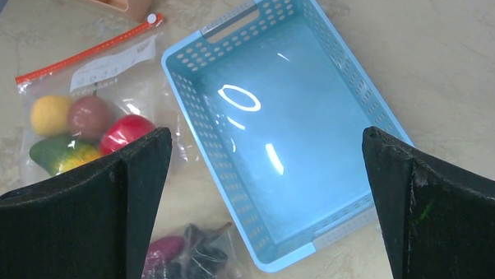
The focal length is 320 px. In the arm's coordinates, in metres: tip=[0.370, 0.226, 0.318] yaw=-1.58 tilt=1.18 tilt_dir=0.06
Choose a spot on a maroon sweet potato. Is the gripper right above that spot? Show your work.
Maroon sweet potato: pixel (164, 251)
Going straight down, the gripper lands at: (309, 172)
Offset right in the picture ≈ -0.196 m
Offset up in the picture ≈ -0.101 m
Picture right, in the arm's axes = (cos(yaw), sin(yaw)) = (cos(-1.58), sin(-1.58)) = (-0.009, -1.000)
Picture up, in the arm's axes = (-sin(yaw), cos(yaw)) = (1.000, -0.009)
Move = offset right * picture right + offset up * picture up = -0.196 * (-0.009, -1.000) + (-0.101) * (1.000, -0.009) = (-0.099, 0.197) m
Target = tip + move = (0.370, 0.226) + (-0.099, 0.197) = (0.271, 0.423) m
Distance to move = sqrt((-0.099)^2 + 0.197^2) = 0.220 m
Lined up (within 0.02 m)? 0.220 >= 0.02, so no
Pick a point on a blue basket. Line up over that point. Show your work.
Blue basket: pixel (185, 103)
Going straight down, the gripper lands at: (309, 172)
Offset right in the picture ≈ -0.150 m
Offset up in the picture ≈ 0.085 m
Picture right, in the arm's axes = (cos(yaw), sin(yaw)) = (cos(-1.58), sin(-1.58)) = (-0.009, -1.000)
Picture up, in the arm's axes = (-sin(yaw), cos(yaw)) = (1.000, -0.009)
Move = offset right * picture right + offset up * picture up = -0.150 * (-0.009, -1.000) + 0.085 * (1.000, -0.009) = (0.086, 0.149) m
Target = tip + move = (0.370, 0.226) + (0.086, 0.149) = (0.456, 0.375) m
Distance to move = sqrt(0.086^2 + 0.149^2) = 0.172 m
Lined up before the move (within 0.02 m)? 0.172 >= 0.02, so no
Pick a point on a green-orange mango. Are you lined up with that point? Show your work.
Green-orange mango: pixel (57, 153)
Going straight down, the gripper lands at: (309, 172)
Offset right in the picture ≈ -0.345 m
Offset up in the picture ≈ 0.028 m
Picture right, in the arm's axes = (cos(yaw), sin(yaw)) = (cos(-1.58), sin(-1.58)) = (-0.009, -1.000)
Picture up, in the arm's axes = (-sin(yaw), cos(yaw)) = (1.000, -0.009)
Move = offset right * picture right + offset up * picture up = -0.345 * (-0.009, -1.000) + 0.028 * (1.000, -0.009) = (0.031, 0.345) m
Target = tip + move = (0.370, 0.226) + (0.031, 0.345) = (0.401, 0.571) m
Distance to move = sqrt(0.031^2 + 0.345^2) = 0.346 m
Lined up (within 0.02 m)? 0.346 >= 0.02, so no
